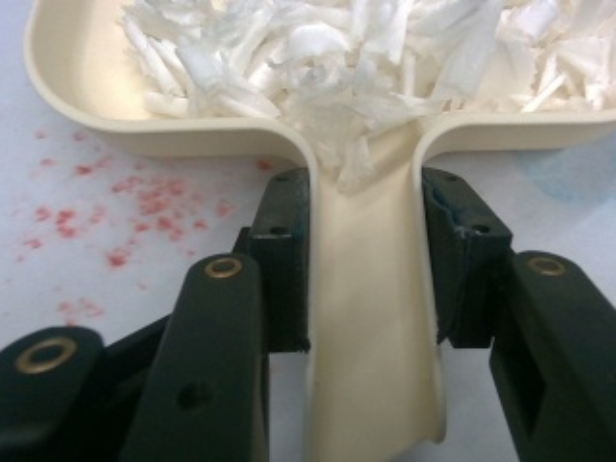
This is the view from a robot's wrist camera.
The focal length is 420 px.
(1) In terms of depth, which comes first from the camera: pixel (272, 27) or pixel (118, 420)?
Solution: pixel (118, 420)
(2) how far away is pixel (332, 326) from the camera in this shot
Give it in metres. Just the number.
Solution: 0.090
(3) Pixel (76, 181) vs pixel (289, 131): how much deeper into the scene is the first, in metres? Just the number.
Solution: 0.041
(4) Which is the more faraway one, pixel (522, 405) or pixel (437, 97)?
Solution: pixel (437, 97)
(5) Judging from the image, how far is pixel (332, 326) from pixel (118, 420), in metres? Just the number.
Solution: 0.045
